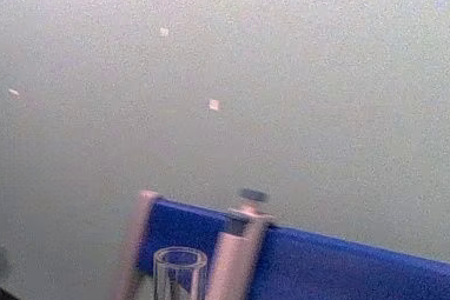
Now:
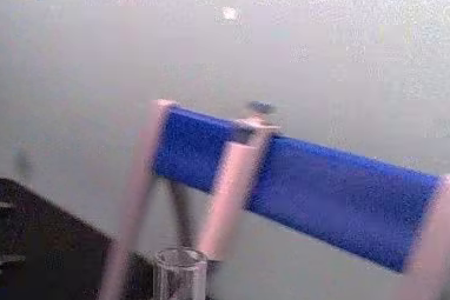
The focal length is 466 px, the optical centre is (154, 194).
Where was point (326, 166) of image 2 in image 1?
[333, 257]
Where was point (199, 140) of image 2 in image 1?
[188, 233]
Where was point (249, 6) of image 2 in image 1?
[233, 96]
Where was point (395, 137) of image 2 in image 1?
[400, 224]
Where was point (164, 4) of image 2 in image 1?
[147, 98]
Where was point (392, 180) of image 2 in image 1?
[412, 271]
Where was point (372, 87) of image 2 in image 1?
[370, 173]
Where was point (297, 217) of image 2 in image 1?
out of view
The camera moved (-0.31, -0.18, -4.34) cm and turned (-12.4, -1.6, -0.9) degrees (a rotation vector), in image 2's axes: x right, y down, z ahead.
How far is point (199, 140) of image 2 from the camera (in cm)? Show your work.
Match in image 1: (188, 233)
Lens distortion: small
Without the rotation = (188, 233) rotated by (12.4, 1.6, 0.9) degrees = (202, 132)
Disparity in y = 132 - 140 = -8 px, too small to triangulate
Depth by eye ≈ 43.7 cm
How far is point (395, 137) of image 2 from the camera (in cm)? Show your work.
Match in image 1: (400, 224)
Lens distortion: small
Without the rotation = (400, 224) rotated by (12.4, 1.6, 0.9) degrees = (419, 126)
Disparity in x = 419 - 395 = 24 px
Pixels from centre = 419 - 154 = 265 px
Depth = (focal length × move right - pixels from centre × move ahead) / disparity = (466 × (-0.31) - 265 × (-4.34)) / 24 = (-144.46 - (-1150.1)) / 24 = 1005.64 / 24 = 41.9 cm
